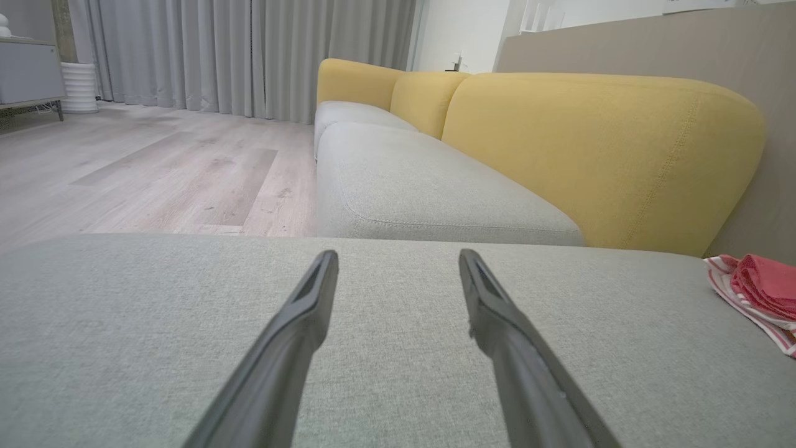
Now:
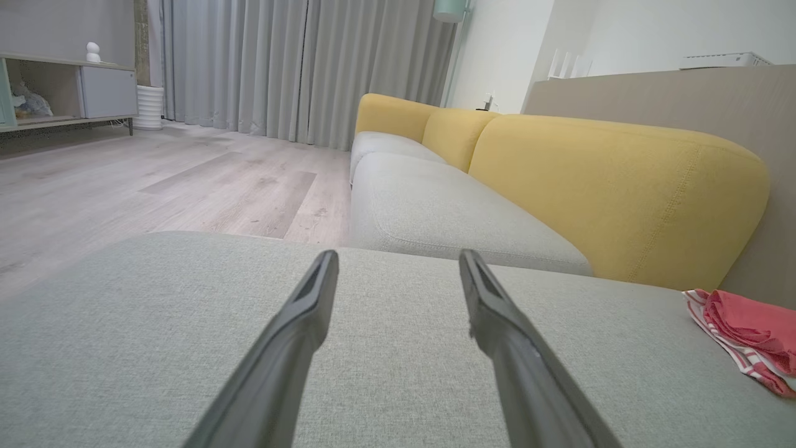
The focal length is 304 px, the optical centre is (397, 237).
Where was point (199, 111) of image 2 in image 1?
[139, 88]
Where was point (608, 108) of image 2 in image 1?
[587, 61]
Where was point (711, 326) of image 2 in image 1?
[741, 296]
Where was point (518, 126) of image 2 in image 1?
[493, 85]
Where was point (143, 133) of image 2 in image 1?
[76, 117]
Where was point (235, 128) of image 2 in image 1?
[183, 105]
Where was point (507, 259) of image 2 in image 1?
[496, 233]
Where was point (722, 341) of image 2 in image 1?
[754, 314]
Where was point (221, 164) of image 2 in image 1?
[168, 146]
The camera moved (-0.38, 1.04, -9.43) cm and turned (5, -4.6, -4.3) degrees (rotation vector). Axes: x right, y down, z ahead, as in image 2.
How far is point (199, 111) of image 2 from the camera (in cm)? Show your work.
Match in image 1: (139, 88)
Lens distortion: too large to triangulate
Depth by eye ≈ 326.7 cm
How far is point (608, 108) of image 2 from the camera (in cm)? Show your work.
Match in image 1: (587, 61)
Lens distortion: small
Corrected for the turn = (587, 61) rotated by (-5, 4.6, 4.3) degrees = (625, 102)
Shift in x = 625 - 608 = 17 px
Pixels from centre = 625 - 397 = 228 px
Depth = (focal length × move right - pixels from centre × move ahead) / shift = (304 × (-0.38) - 228 × (-9.43)) / 17 = (-115.52 - (-2150.04)) / 17 = 2034.52 / 17 = 119.7 cm
